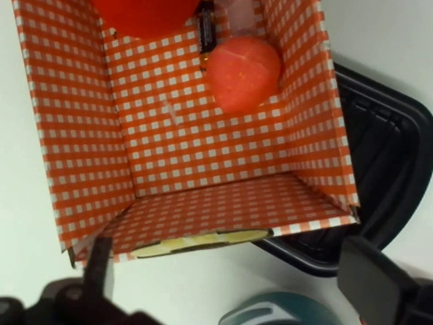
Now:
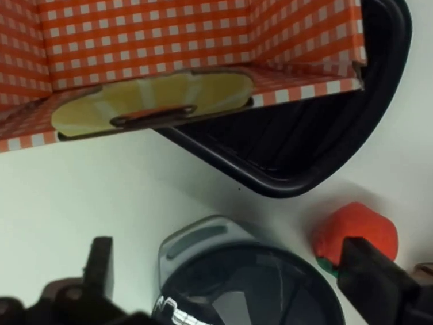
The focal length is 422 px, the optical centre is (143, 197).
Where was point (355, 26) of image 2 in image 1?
[346, 179]
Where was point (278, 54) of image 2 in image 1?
[305, 177]
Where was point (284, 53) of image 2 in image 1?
[309, 178]
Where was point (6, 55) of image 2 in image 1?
[101, 186]
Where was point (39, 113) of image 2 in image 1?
[125, 227]
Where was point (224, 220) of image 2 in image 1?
[270, 303]
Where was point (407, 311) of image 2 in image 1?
on the gripper
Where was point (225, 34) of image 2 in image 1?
[267, 151]
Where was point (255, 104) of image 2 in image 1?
[275, 234]
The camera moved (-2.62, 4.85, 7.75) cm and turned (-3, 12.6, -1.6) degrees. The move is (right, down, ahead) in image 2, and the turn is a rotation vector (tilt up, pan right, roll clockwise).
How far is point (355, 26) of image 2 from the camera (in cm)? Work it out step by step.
Match in image 1: (346, 179)
Lens distortion: small
Corrected for the turn = (346, 179) rotated by (3, -12.6, 1.6) degrees = (242, 163)
Disparity in y = 163 - 26 = 137 px
Pixels from centre = 163 - 197 = -34 px
Depth = (focal length · move down - pixels from centre · move ahead) / disparity = (422 · 4.85 - (-34) · 7.75) / 137 = (2046.7 - (-263.5)) / 137 = 2310.2 / 137 = 16.9 cm
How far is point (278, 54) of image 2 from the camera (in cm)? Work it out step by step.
Match in image 1: (305, 177)
Lens distortion: small
Corrected for the turn = (305, 177) rotated by (3, -12.6, 1.6) degrees = (206, 160)
Disparity in y = 160 - 54 = 106 px
Pixels from centre = 160 - 197 = -37 px
Depth = (focal length · move down - pixels from centre · move ahead) / disparity = (422 · 4.85 - (-37) · 7.75) / 106 = (2046.7 - (-286.75)) / 106 = 2333.45 / 106 = 22.0 cm
